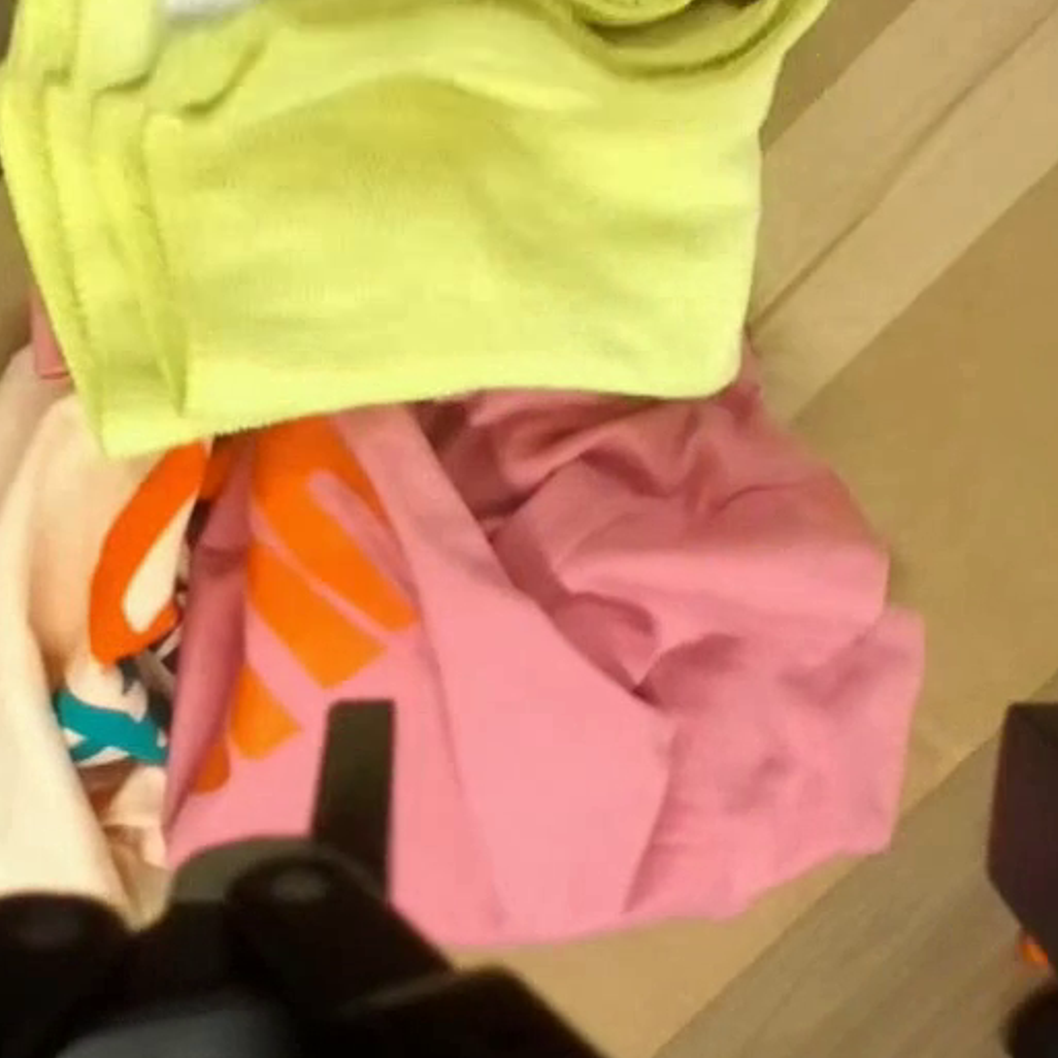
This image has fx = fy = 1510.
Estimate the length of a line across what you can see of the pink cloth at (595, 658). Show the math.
Real span ~ 19.9 cm
Edge pixels: (176, 706), (918, 622)
Apparent span = sqrt((918 - 176)**2 + (706 - 622)**2) = 747 px
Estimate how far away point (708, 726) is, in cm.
39.8
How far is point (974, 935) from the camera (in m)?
0.952
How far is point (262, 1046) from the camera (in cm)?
11.3
